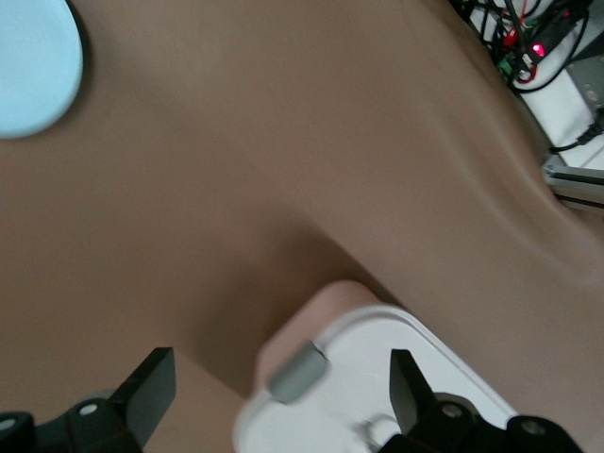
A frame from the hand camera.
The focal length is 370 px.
Input: What is the distance between the camera and point (230, 345)? In centimeters, please.
Output: 50.8 cm.
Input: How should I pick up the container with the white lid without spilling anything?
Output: Keep it level and grip its sides
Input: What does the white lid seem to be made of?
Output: Plastic
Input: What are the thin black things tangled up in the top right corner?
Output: Cables
Input: Which one's nearer, the blue plate @ (28, 65) or point (461, 223)?
Output: The blue plate @ (28, 65).
Input: How far is point (22, 104) from where the picture was taken? In centimeters, please.
Output: 39.6 cm.
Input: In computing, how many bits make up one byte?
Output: Eight
